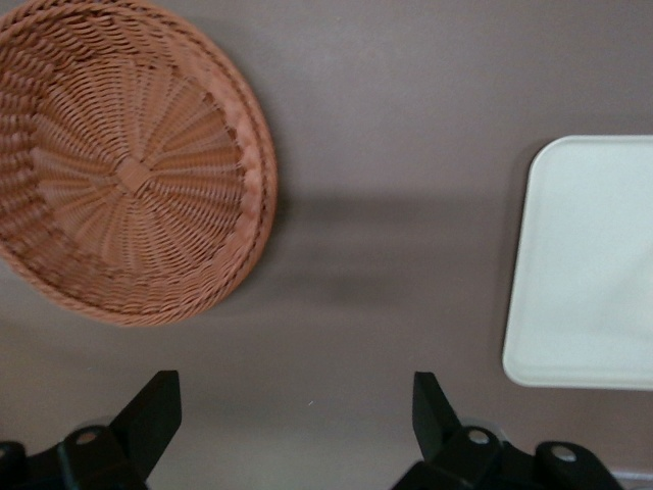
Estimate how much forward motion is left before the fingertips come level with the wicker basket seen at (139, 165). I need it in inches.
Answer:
9.7 in.
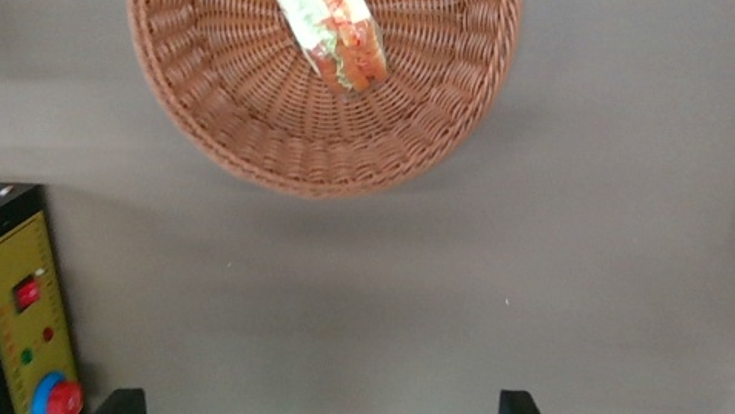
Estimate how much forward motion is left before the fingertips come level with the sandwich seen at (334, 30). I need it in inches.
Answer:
9.5 in.
